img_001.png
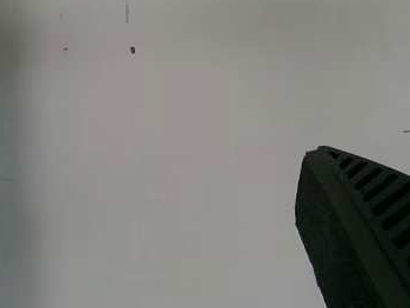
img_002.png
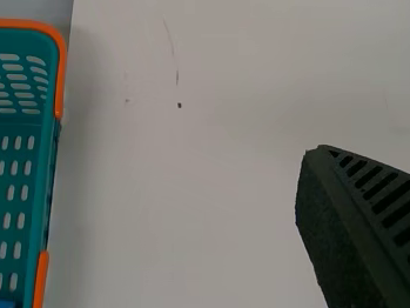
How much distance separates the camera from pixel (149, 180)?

0.462 m

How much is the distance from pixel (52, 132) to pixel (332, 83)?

0.311 m

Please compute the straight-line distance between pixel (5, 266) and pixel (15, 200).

0.083 m

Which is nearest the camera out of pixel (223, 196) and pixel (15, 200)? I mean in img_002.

Pixel (223, 196)

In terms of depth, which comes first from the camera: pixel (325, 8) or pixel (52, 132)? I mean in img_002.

Pixel (52, 132)

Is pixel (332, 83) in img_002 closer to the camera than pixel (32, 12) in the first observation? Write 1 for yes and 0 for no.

0

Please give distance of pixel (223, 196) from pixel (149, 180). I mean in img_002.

0.075 m

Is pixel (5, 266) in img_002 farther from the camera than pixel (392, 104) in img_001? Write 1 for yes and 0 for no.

1

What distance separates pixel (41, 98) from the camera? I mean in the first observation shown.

0.374 m

